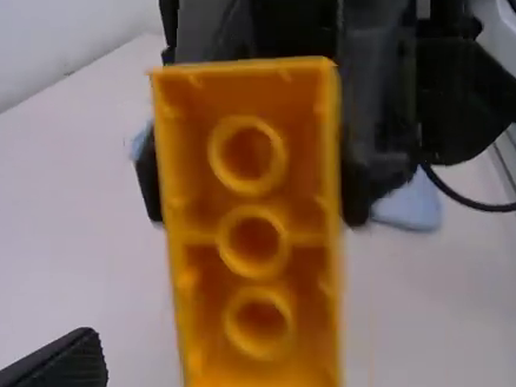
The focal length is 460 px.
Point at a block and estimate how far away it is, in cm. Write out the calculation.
Pixel: (246, 131)
Edges: (166, 232), (340, 231)
Span in the image = √((340 − 166)² + (232 − 231)²) = 174 px
Physical span ≈ 2.8 cm
Depth = focal length × physical span / span in the image = 460 × 2.8 / 174 = 7.4 cm
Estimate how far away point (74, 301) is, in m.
0.36
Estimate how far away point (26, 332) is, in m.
0.33
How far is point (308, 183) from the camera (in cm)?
7.6
